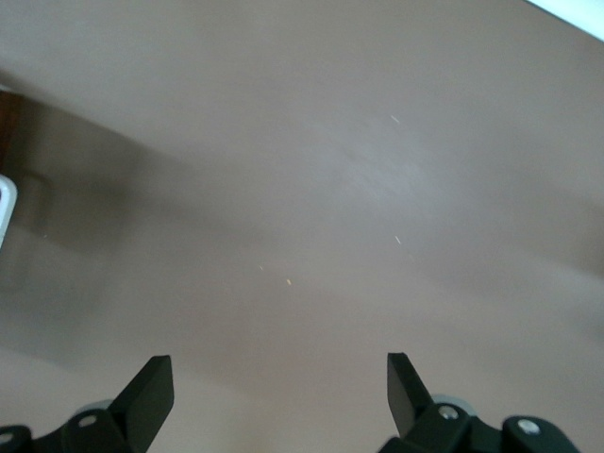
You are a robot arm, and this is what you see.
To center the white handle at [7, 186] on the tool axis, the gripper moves 28 centimetres to the left and 8 centimetres up.
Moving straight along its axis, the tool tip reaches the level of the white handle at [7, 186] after 21 centimetres.
